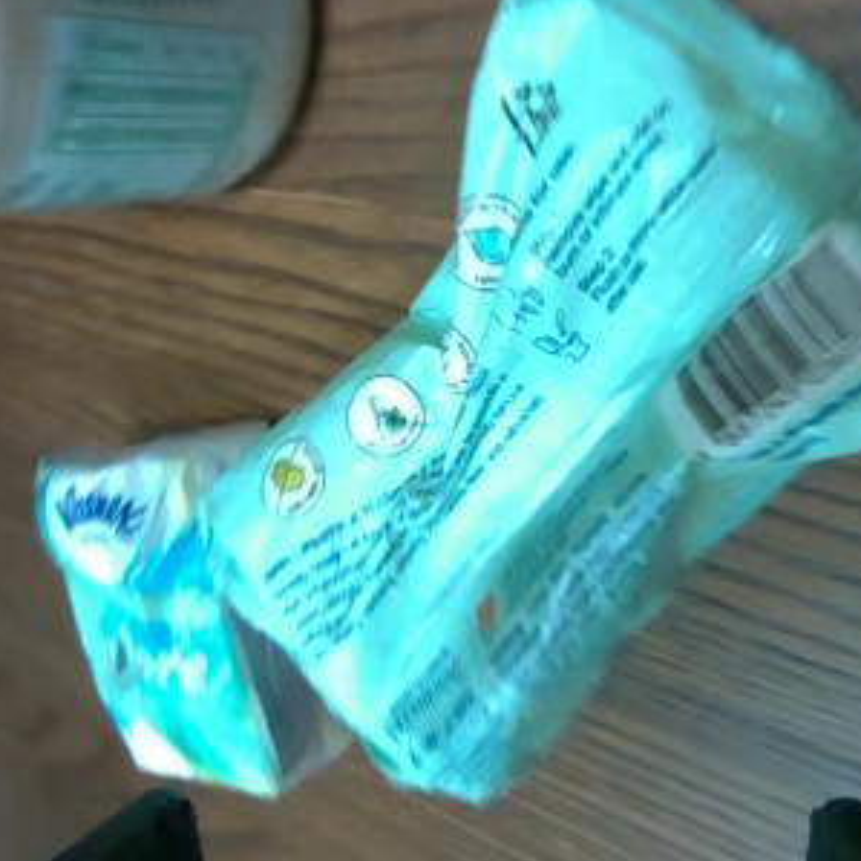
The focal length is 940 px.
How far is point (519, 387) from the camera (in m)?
0.125
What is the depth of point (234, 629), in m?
0.183
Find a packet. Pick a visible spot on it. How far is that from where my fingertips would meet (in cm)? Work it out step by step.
Where the fingertips would meet: pixel (525, 843), depth ~ 9.5 cm
Packet: pixel (681, 332), depth ~ 11.2 cm
Forward = object depth - fingertip depth = 11.2 - 9.5 = 1.7 cm
Right of the fingertips ~ 1.8 cm
Down from the fingertips ~ -5.5 cm
Total distance = sqrt(forward**2 + right**2 + down**2) = sqrt(1.7**2 + 1.8**2 + (-5.5)**2) = 6.0 cm
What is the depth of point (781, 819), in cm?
15.6
